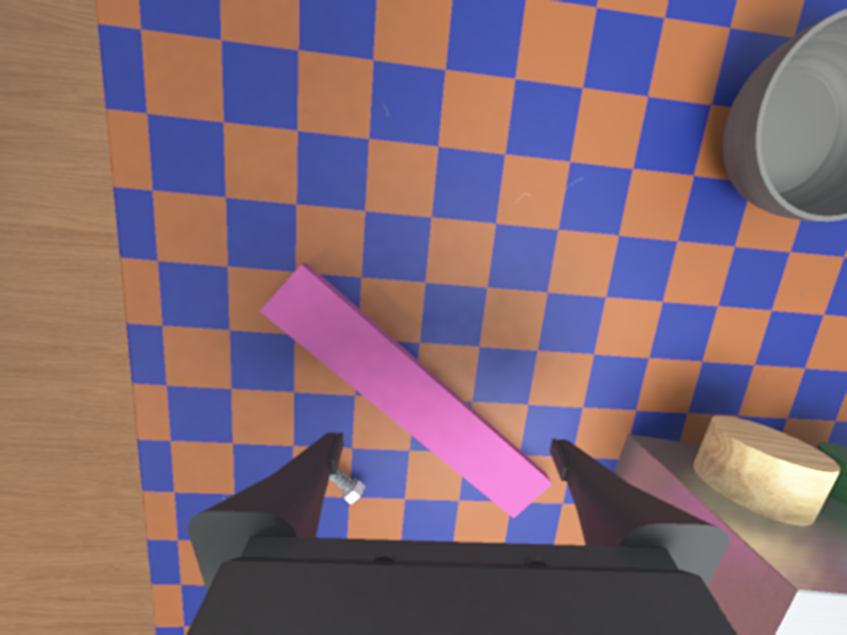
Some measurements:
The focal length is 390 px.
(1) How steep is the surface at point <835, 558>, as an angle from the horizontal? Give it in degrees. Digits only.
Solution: 90
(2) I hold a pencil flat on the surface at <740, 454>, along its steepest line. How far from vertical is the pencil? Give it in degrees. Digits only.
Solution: 20
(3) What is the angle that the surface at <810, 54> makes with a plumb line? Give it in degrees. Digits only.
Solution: 36
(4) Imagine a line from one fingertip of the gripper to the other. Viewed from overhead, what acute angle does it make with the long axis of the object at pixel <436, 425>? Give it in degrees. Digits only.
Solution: 42
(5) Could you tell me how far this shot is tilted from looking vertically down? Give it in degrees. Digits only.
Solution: 15
